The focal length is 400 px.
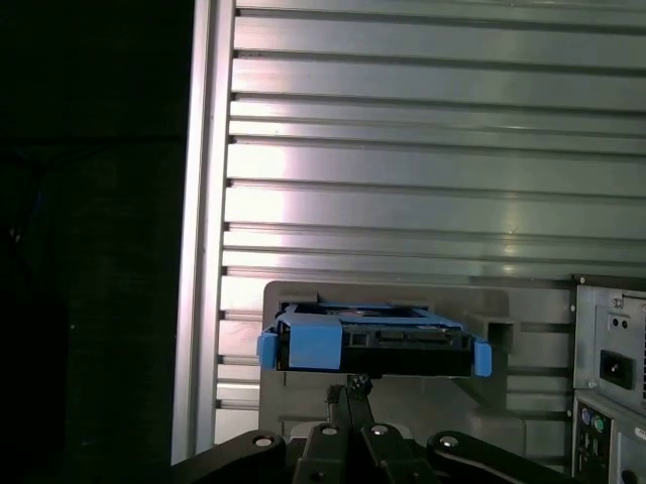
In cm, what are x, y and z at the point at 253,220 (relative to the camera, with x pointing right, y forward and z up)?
(-6.2, 36.0, 2.4)

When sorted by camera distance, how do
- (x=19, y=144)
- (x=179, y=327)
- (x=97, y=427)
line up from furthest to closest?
1. (x=97, y=427)
2. (x=19, y=144)
3. (x=179, y=327)

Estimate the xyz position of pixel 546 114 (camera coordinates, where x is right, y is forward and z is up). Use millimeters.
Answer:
(205, 363, 121)

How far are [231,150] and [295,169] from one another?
0.198 ft

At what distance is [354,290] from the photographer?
0.350m

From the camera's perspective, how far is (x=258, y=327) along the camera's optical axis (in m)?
0.355

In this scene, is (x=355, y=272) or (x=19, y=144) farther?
(x=19, y=144)

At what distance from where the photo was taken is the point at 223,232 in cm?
36.2

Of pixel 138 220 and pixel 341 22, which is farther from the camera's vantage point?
pixel 138 220

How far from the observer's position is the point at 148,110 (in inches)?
45.95

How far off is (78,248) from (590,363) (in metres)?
1.247

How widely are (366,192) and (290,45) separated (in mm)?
152

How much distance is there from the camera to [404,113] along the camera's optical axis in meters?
0.362

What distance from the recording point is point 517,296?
35.9 centimetres

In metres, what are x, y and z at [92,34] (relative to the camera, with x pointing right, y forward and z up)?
(-0.693, 1.185, 0.636)

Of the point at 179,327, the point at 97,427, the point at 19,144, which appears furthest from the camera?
the point at 97,427

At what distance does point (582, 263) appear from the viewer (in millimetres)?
361

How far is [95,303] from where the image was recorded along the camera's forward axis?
1.145 metres

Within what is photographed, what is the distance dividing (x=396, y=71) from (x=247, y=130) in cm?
14.6

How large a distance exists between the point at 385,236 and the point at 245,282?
0.132m

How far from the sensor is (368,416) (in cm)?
13.7

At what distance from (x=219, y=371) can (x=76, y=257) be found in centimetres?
101.6

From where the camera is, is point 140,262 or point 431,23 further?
point 140,262
